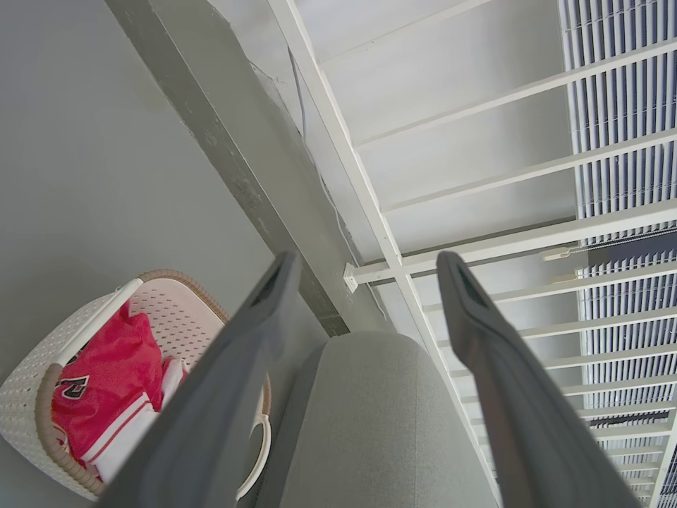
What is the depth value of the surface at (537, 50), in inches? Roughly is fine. 31 in.
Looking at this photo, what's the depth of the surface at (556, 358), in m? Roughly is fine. It's 1.19 m away.
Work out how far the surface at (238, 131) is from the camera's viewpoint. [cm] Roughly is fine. Estimated at 71 cm.
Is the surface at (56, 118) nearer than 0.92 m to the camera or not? yes
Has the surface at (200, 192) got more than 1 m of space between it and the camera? no
